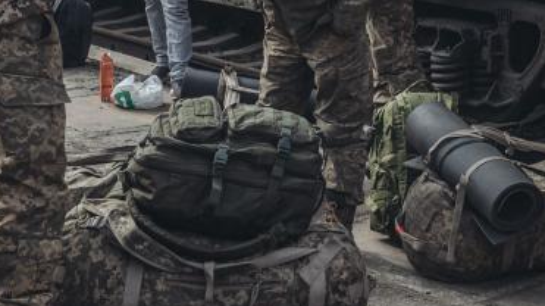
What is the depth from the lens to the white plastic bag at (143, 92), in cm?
729.3
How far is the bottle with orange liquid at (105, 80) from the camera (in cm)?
750.8
